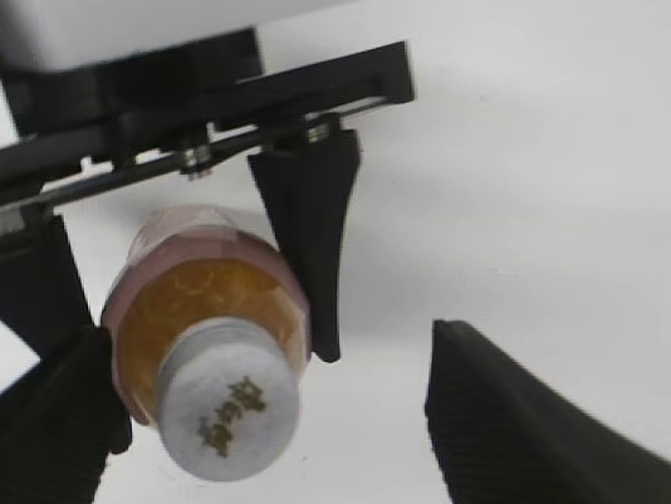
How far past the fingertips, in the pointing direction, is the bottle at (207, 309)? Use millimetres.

Estimated 36 millimetres.

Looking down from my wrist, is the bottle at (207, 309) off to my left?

Yes.

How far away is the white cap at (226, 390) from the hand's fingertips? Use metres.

The gap is 0.011 metres.

